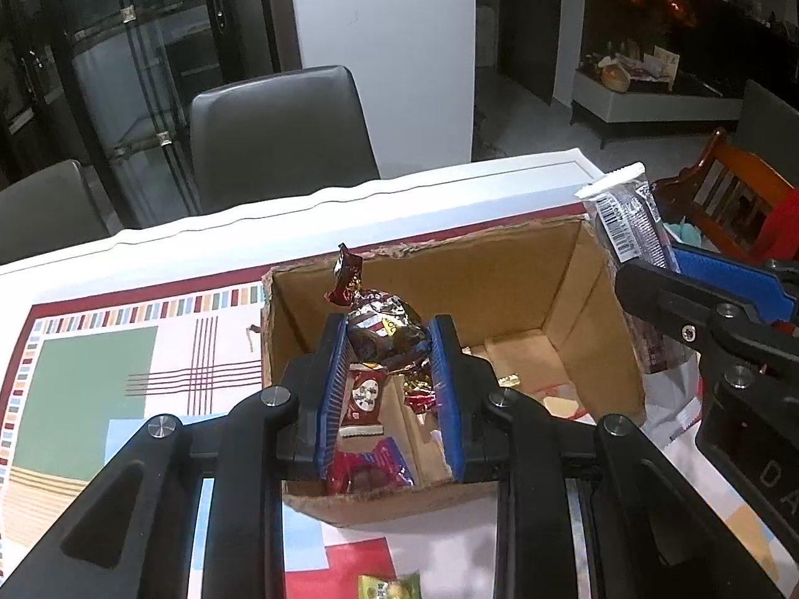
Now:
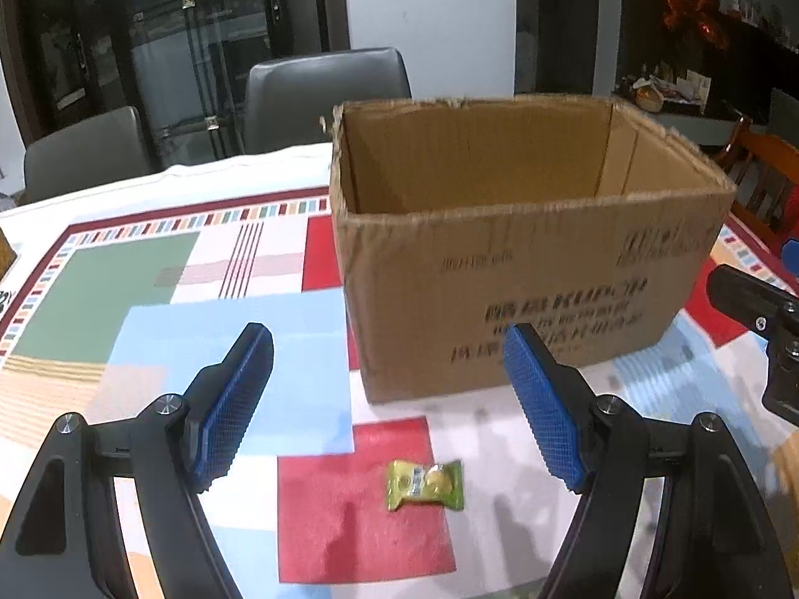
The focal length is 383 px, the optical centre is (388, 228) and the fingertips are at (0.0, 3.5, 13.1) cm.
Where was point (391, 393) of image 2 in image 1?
[353, 517]
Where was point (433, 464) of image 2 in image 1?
[393, 578]
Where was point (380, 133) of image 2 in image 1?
[318, 289]
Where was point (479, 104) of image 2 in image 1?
[425, 250]
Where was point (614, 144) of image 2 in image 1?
[571, 279]
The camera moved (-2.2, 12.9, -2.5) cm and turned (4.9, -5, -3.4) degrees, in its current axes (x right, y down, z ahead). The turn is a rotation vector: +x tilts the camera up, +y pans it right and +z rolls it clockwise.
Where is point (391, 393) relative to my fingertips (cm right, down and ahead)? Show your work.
Same point in image 1: (353, 517)
Lens distortion: too large to triangulate
Depth by eye ~ 22.3 cm
Right of the camera ~ 0.2 cm
Down from the camera ~ 10.3 cm
From the fingertips = (right, down, depth) - fingertips = (0.2, 10.3, 22.3) - (0.0, 3.5, 13.1) = (0.2, 6.8, 9.2) cm
Between the fingers? no
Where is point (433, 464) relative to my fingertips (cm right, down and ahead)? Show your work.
Same point in image 1: (393, 578)
Lens distortion: too large to triangulate
Depth by eye ~ 19.5 cm
Right of the camera ~ 2.6 cm
Down from the camera ~ 14.0 cm
From the fingertips = (right, down, depth) - fingertips = (2.6, 14.0, 19.5) - (0.0, 3.5, 13.1) = (2.6, 10.5, 6.4) cm
Between the fingers? no
